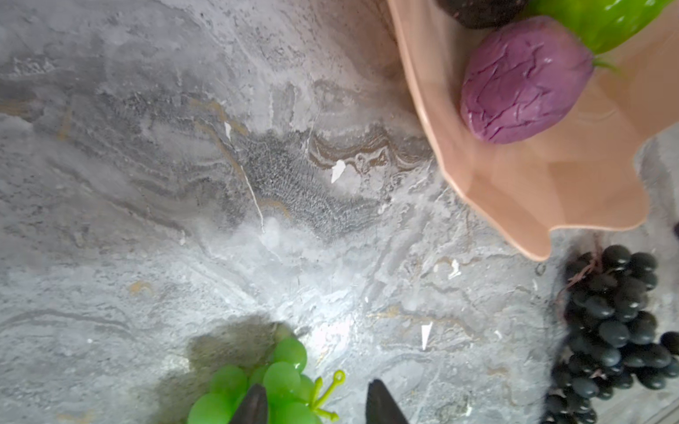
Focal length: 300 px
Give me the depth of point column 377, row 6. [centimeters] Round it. Looks like 17 centimeters.
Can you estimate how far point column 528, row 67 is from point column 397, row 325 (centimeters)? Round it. ~16 centimeters
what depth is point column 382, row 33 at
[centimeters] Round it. Roughly 18 centimeters from the viewpoint.
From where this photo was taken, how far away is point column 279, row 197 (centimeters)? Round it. Around 16 centimeters.
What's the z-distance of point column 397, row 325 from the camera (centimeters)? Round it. Depth: 21 centimeters.
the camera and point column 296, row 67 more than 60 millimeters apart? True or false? True.
